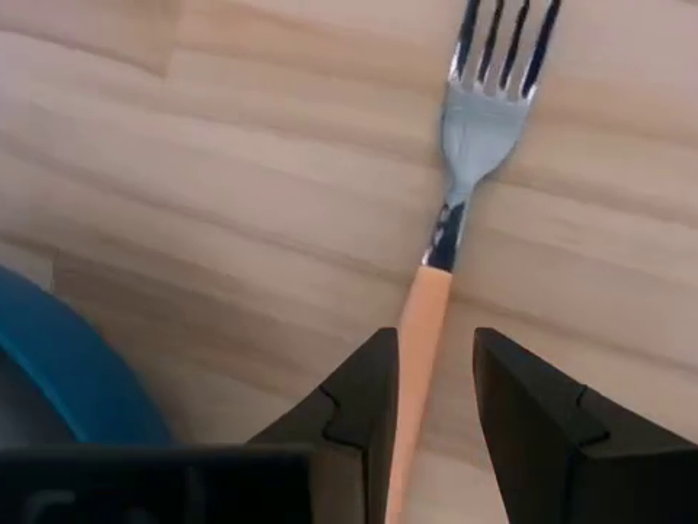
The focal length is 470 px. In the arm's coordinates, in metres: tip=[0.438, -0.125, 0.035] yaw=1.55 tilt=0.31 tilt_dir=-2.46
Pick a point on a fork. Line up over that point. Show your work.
Fork: pixel (486, 104)
Where the gripper would land: (458, 313)
Offset right in the image ≈ 0.008 m
Offset up in the image ≈ 0.061 m
Image right, in the arm's axes = (cos(yaw), sin(yaw)) = (cos(1.55), sin(1.55)) = (0.021, 1.000)
Image up, in the arm's axes = (-sin(yaw), cos(yaw)) = (-1.000, 0.021)
Move = offset right · image right + offset up · image up = 0.008 · (0.021, 1.000) + 0.061 · (-1.000, 0.021) = (-0.061, 0.009) m
Target = tip + move = (0.438, -0.125) + (-0.061, 0.009) = (0.377, -0.116) m
Distance to move = √((-0.061)² + 0.009²) = 0.062 m
Lined up to begin with (within 0.02 m)? 0.062 ≥ 0.02, so no
